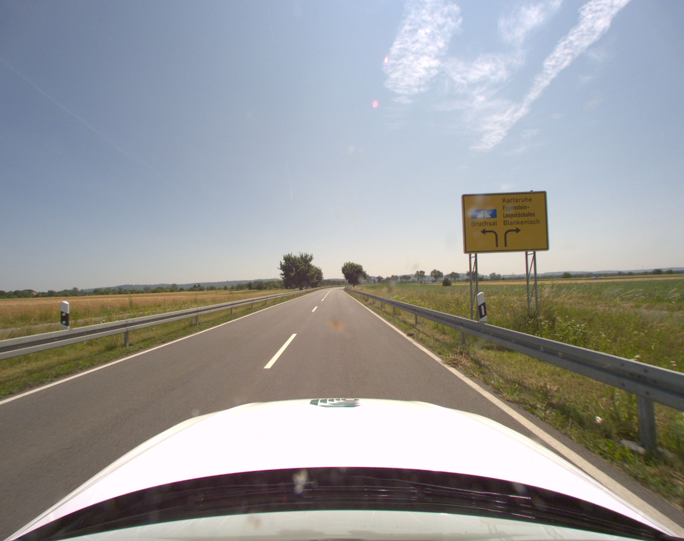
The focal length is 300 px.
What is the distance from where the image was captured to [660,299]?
10633 millimetres

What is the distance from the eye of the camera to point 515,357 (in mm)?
6269

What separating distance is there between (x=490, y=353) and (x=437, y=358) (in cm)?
131

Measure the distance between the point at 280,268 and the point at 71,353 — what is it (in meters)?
67.1

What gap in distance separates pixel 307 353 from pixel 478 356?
3543 millimetres

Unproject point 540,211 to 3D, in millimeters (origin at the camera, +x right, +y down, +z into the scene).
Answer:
(5828, -1686, 9209)

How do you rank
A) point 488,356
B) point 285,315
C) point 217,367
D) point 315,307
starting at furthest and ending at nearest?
point 315,307
point 285,315
point 488,356
point 217,367

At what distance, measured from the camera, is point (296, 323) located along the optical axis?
11.9 metres

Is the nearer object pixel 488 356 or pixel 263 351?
pixel 488 356

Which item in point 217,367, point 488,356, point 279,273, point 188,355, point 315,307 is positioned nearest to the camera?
point 217,367

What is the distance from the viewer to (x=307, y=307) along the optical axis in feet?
66.6

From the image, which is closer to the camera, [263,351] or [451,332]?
[263,351]

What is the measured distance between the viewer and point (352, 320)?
12.9 meters

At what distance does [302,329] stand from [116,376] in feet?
19.2

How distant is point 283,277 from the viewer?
249ft

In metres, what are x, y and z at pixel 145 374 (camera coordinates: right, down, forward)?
(-3.52, 1.84, 5.13)

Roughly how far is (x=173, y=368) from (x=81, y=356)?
2.64 m

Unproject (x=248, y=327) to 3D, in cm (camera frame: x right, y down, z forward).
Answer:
(-353, 213, 1103)

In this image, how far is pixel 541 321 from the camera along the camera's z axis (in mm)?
6775

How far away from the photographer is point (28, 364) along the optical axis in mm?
6364

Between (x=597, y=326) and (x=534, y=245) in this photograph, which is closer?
(x=597, y=326)

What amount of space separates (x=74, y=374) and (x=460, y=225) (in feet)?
32.6

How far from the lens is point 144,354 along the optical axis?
6723 millimetres
